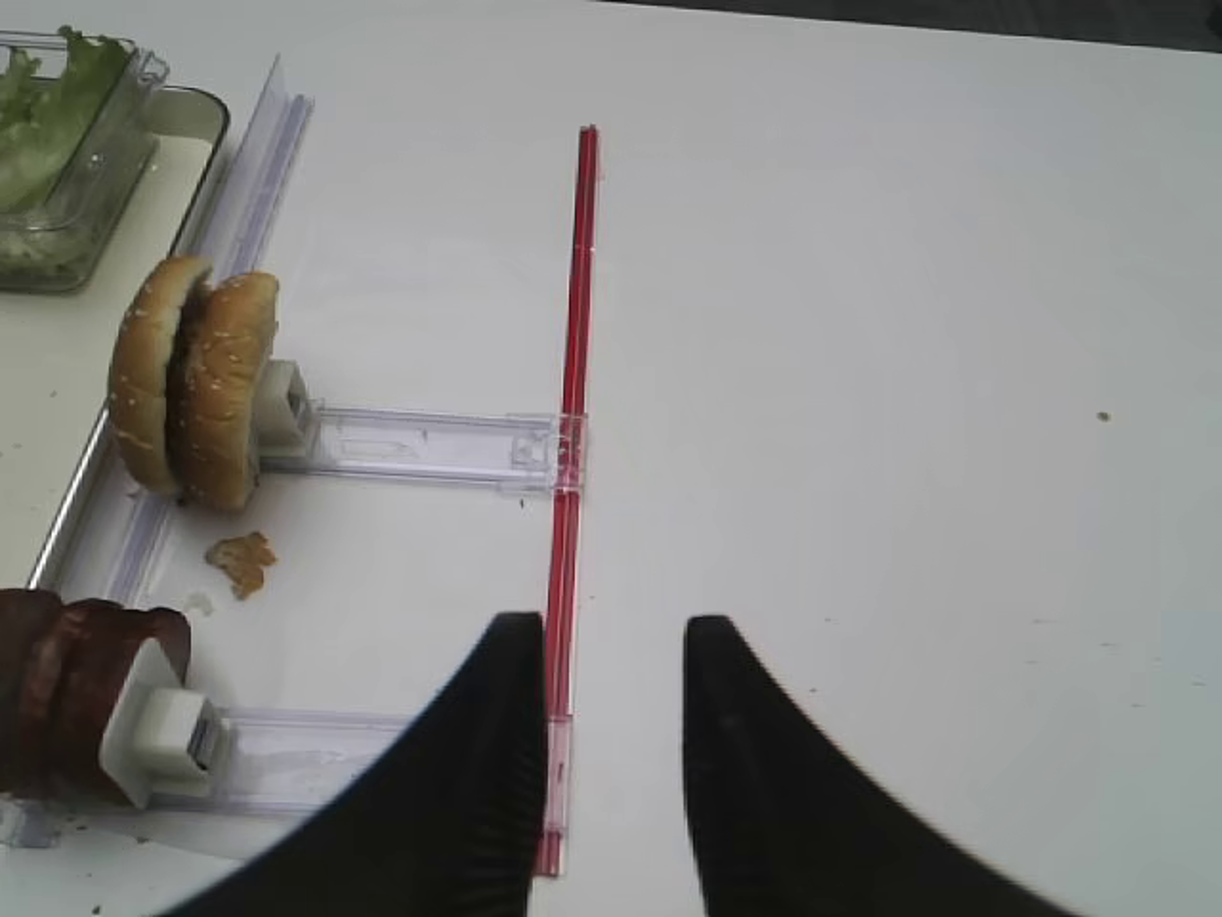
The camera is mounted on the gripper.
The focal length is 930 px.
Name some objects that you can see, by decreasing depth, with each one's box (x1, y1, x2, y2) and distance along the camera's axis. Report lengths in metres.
green lettuce: [0, 27, 130, 212], 0.434 m
clear plastic container: [0, 32, 168, 292], 0.416 m
clear plastic pusher: [260, 403, 584, 493], 0.404 m
brown food crumb: [204, 531, 277, 600], 0.363 m
clear plastic pusher: [149, 709, 411, 816], 0.322 m

